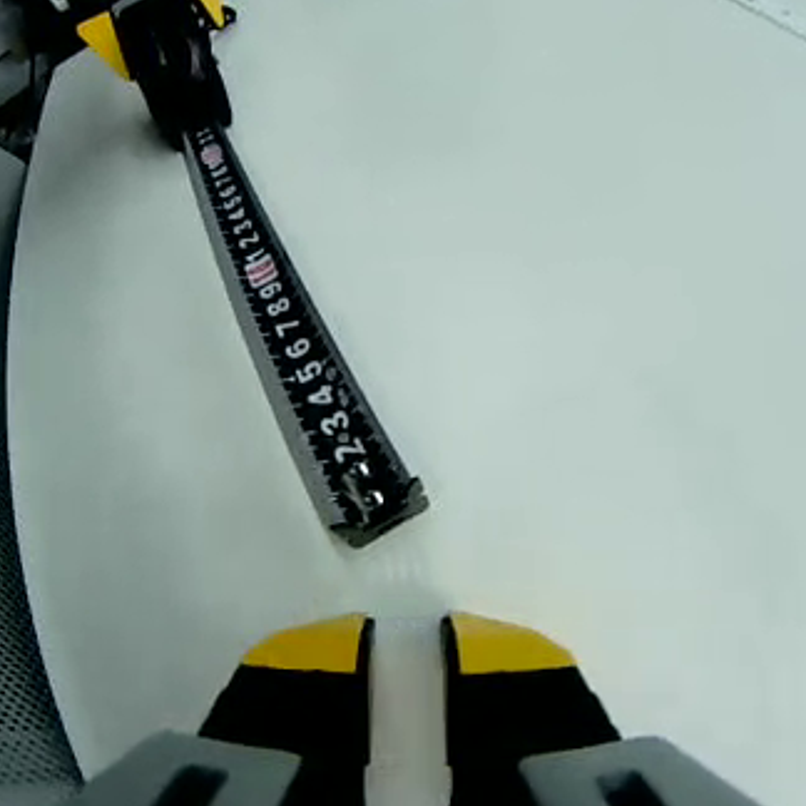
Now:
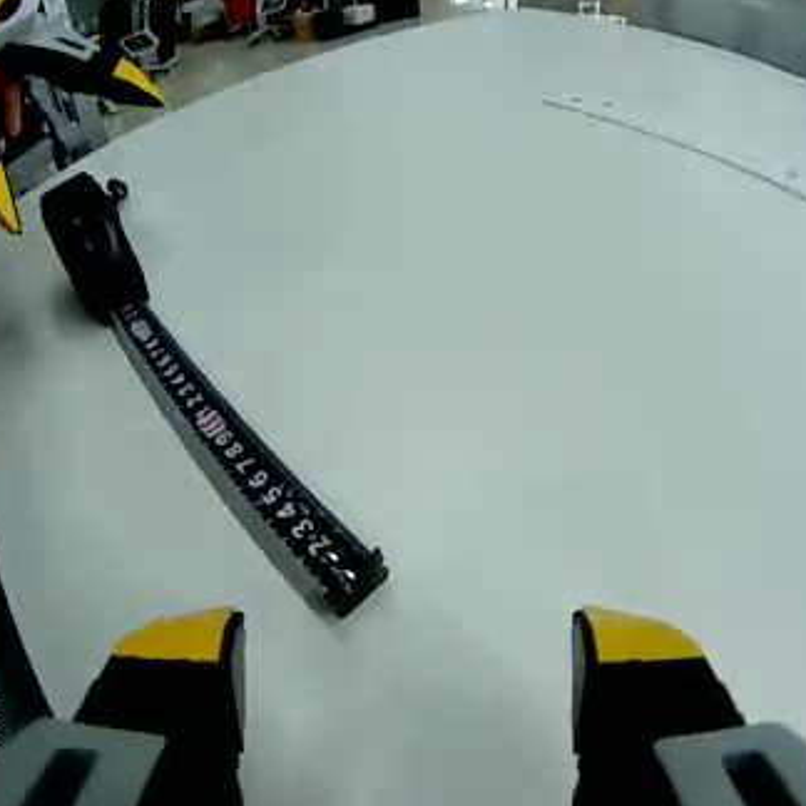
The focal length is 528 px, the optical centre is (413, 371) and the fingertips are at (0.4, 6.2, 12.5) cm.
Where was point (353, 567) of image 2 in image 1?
[384, 490]
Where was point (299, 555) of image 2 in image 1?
[321, 460]
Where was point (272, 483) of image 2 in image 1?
[312, 357]
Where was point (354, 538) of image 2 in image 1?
[393, 453]
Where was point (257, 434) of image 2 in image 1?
[308, 291]
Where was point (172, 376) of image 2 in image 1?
[232, 210]
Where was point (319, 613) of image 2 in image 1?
[332, 539]
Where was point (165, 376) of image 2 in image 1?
[223, 209]
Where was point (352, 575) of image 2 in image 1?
[379, 500]
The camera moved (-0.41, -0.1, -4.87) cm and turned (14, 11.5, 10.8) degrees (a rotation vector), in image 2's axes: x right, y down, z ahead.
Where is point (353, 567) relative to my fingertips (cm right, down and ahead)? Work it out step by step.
In image 1: (384, 490)
Lens distortion: too large to triangulate
Depth by eye ≈ 16.8 cm
Right of the camera ≈ -2.0 cm
Down from the camera ≈ 6.6 cm
From the fingertips = (right, down, depth) - fingertips = (-2.0, 6.6, 16.8) - (0.4, 6.2, 12.5) = (-2.4, 0.4, 4.3) cm
Between the fingers? no
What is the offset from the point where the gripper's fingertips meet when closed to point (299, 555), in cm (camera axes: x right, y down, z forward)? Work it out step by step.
In image 1: (321, 460)
Lens distortion: too large to triangulate
Depth by eye ≈ 17.4 cm
Right of the camera ≈ -4.0 cm
Down from the camera ≈ 6.5 cm
From the fingertips = (right, down, depth) - fingertips = (-4.0, 6.5, 17.4) - (0.4, 6.2, 12.5) = (-4.4, 0.3, 4.9) cm
Between the fingers? no
